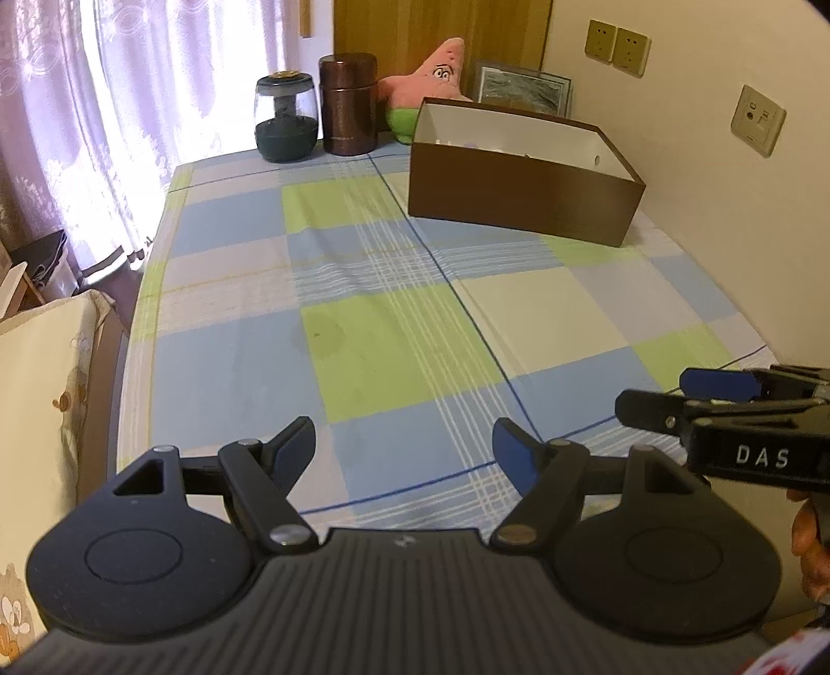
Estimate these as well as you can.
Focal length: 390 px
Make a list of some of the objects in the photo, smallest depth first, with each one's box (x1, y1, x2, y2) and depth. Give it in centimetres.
bed: [118, 142, 774, 534]; 42.5 cm
brown box: [408, 98, 645, 247]; 46.6 cm
beige wall socket: [612, 28, 651, 76]; 49.2 cm
beige wall socket: [585, 20, 617, 63]; 54.2 cm
brown metal canister: [319, 53, 377, 156]; 57.6 cm
glass jar: [254, 71, 319, 163]; 59.9 cm
pink starfish plush toy: [378, 37, 471, 144]; 64.7 cm
picture frame: [473, 61, 572, 118]; 70.3 cm

